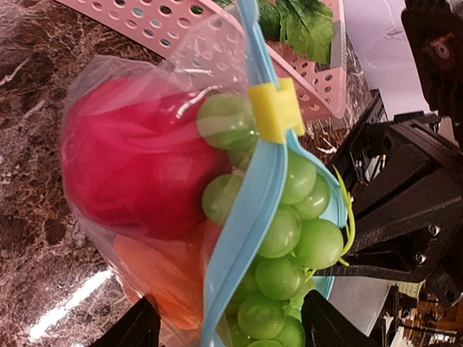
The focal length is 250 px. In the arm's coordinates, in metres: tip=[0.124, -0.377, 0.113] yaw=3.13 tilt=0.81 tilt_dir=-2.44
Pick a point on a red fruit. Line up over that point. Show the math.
Red fruit: at (139, 164)
Going straight down, the gripper lands at: (231, 305)
Gap right in the picture ≈ -0.035 m
Gap up in the picture ≈ 0.057 m
Picture right, in the arm's axes = (cos(yaw), sin(yaw)) = (cos(3.13), sin(3.13)) = (-1.000, 0.012)
Picture up, in the arm's axes = (-sin(yaw), cos(yaw)) = (-0.012, -1.000)
Move = gap right * picture right + gap up * picture up = -0.035 * (-1.000, 0.012) + 0.057 * (-0.012, -1.000) = (0.034, -0.057) m
New position = tip + move = (0.124, -0.377) + (0.034, -0.057) = (0.158, -0.434) m
Distance to move = sqrt(0.034^2 + (-0.057)^2) = 0.066 m
Already lined up (within 0.02 m)? 0.066 >= 0.02, so no
